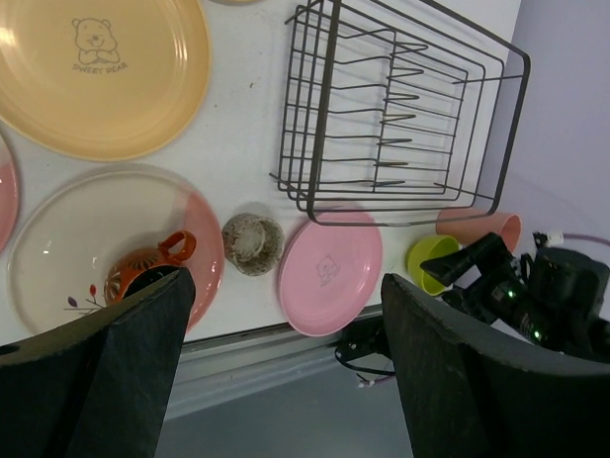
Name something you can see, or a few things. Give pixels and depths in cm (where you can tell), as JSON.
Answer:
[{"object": "salmon-pink tumbler", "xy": [478, 229]}, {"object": "cream-and-pink plate", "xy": [55, 230], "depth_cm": 35.1}, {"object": "small greenish cup", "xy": [252, 242], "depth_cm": 49.1}, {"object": "yellow-orange plate", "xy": [95, 67], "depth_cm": 34.0}, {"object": "dark red mug", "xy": [144, 278]}, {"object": "dish rack", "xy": [382, 141], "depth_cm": 59.2}]

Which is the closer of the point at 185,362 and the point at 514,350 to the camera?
the point at 514,350

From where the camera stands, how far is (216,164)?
43.8 cm

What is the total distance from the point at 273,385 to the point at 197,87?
42.9cm

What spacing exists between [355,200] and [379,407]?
1.501 feet

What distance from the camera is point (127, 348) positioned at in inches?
3.75

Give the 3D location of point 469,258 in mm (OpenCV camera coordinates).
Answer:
(228, 41, 537)

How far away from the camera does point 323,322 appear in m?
0.598

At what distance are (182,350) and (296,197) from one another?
243 mm

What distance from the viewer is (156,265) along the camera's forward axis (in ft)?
1.171

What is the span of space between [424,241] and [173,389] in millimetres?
476

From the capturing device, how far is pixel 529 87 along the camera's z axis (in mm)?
766

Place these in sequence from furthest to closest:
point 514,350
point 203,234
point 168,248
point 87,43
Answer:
point 203,234
point 168,248
point 87,43
point 514,350

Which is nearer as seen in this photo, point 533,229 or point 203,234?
point 203,234

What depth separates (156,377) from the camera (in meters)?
0.114

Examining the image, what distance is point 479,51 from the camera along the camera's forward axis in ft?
2.197

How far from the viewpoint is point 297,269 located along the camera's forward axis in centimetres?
54.7

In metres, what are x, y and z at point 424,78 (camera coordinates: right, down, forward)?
(0.190, -0.239, 0.617)
